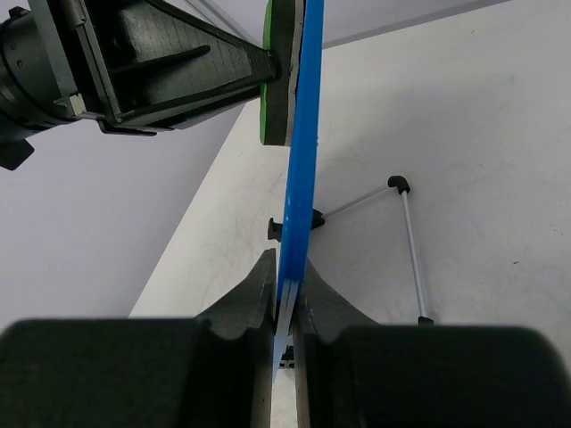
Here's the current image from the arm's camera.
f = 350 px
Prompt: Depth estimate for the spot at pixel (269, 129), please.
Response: 17.5 centimetres.

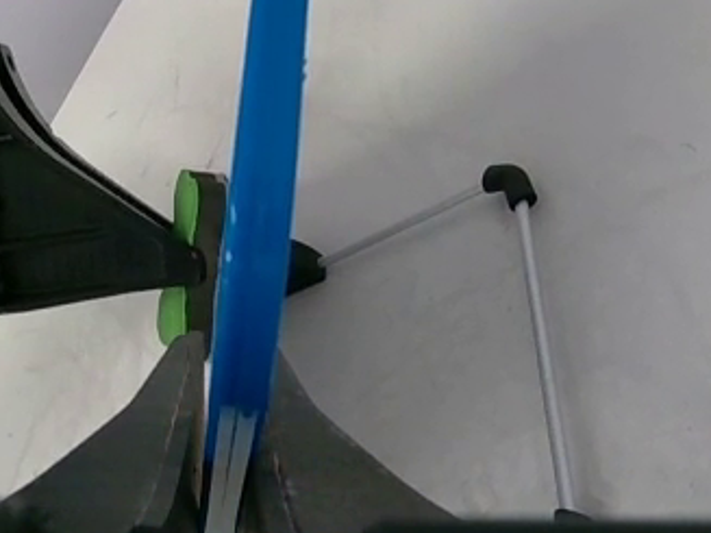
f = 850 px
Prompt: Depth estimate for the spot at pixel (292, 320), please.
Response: 39.4 centimetres.

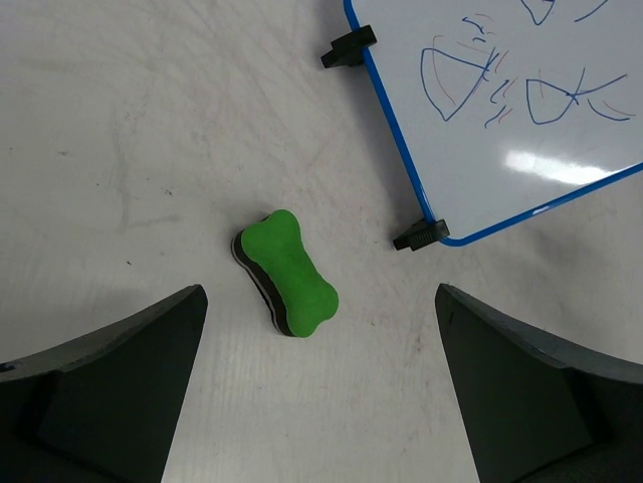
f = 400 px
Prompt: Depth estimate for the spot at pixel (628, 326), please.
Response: 56.5 centimetres.

